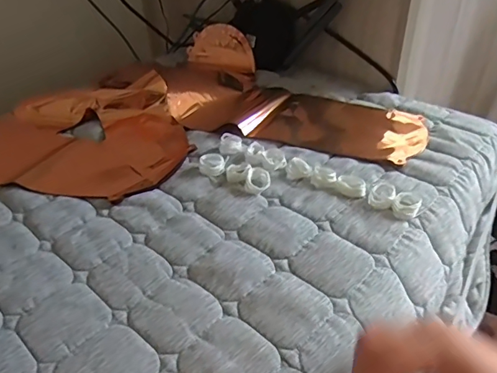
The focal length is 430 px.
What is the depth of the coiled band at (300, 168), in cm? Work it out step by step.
Edge pixels: (285, 169), (312, 169)
Actual size ~ 3.1 cm
Size in pixels = 312 - 285 = 27 px
Distance from the camera = focal length * actual size / size in pixels = 430 * 3.1 / 27 = 49.4 cm
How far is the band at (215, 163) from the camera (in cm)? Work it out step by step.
Edge pixels: (199, 159), (228, 159)
Actual size ~ 3.5 cm
Size in pixels = 228 - 199 = 29 px
Distance from the camera = focal length * actual size / size in pixels = 430 * 3.5 / 29 = 51.9 cm
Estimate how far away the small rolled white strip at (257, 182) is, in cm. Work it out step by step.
Edge pixels: (257, 167), (257, 194)
Actual size ~ 3.1 cm
Size in pixels = 194 - 167 = 27 px
Distance from the camera = focal length * actual size / size in pixels = 430 * 3.1 / 27 = 49.4 cm
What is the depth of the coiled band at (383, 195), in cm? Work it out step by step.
Edge pixels: (367, 196), (395, 196)
Actual size ~ 3.0 cm
Size in pixels = 395 - 367 = 28 px
Distance from the camera = focal length * actual size / size in pixels = 430 * 3.0 / 28 = 46.1 cm
